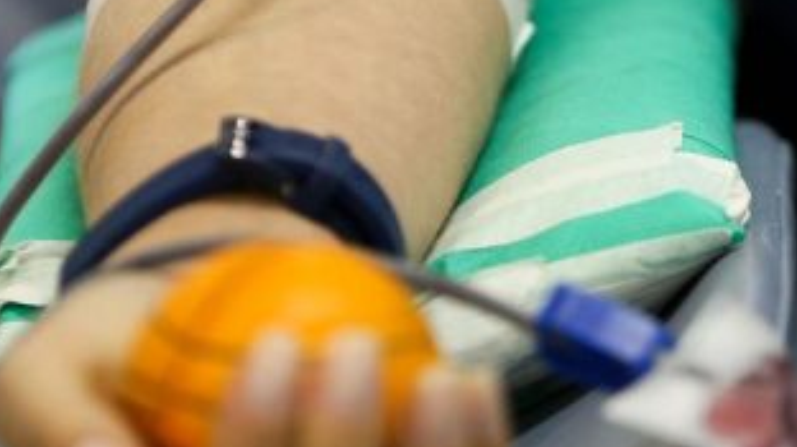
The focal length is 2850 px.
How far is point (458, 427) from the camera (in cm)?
53.6
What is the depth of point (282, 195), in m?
0.64
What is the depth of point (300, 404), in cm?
53.2
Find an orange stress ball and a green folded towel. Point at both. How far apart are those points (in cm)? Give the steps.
Orange stress ball: at (236, 320), depth: about 54.7 cm
Green folded towel: at (540, 162), depth: about 72.3 cm
Difference in the image plane: about 6.7 cm
Depth difference = 72.3 - 54.7 = 17.6 cm
Total distance = sqrt(difference in the image plane^2 + depth difference^2) = sqrt(6.7^2 + 17.6^2) = 18.8 cm
